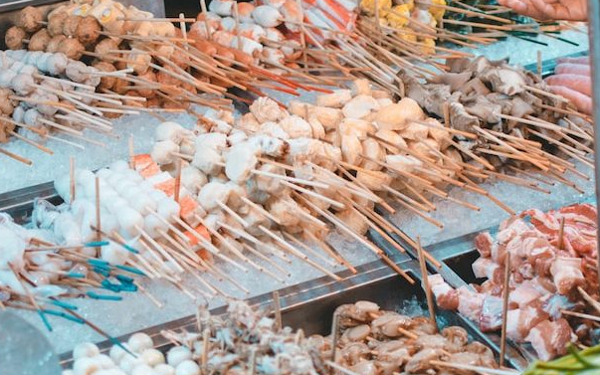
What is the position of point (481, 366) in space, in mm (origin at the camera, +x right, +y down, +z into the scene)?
(530, 524, 3214)

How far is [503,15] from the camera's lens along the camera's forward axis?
6.21m

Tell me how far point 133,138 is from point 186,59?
62 centimetres

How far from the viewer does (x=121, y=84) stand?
5214 mm

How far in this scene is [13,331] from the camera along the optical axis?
2807 millimetres

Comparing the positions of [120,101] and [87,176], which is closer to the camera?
[87,176]

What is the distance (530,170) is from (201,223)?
4.62ft

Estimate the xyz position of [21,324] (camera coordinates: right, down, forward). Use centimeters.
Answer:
(-70, 34, 280)

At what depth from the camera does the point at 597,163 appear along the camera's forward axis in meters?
2.43

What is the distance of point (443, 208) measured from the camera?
14.0ft

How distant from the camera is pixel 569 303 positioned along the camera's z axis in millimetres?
3401

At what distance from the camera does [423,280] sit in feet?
11.7

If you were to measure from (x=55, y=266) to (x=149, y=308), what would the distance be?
37 centimetres

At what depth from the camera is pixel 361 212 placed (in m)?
4.12

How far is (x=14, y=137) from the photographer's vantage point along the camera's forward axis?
16.3ft

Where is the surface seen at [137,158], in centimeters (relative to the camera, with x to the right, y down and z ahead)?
(-63, -11, 436)

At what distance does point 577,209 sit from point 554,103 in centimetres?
91

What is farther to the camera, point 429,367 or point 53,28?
point 53,28

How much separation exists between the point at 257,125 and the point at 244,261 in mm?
720

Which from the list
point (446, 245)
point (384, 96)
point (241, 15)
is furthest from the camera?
point (241, 15)

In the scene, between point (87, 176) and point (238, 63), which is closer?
point (87, 176)

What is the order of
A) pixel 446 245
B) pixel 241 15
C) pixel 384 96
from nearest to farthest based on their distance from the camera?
1. pixel 446 245
2. pixel 384 96
3. pixel 241 15

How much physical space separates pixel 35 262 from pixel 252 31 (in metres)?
2.28
